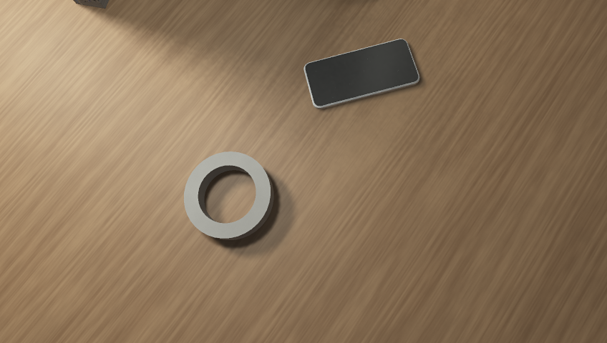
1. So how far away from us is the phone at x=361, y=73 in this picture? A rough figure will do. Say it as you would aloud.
Fifty-four centimetres.
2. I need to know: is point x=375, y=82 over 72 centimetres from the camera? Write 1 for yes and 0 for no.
0
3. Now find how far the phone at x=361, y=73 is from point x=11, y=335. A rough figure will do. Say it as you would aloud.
Fifty-eight centimetres.
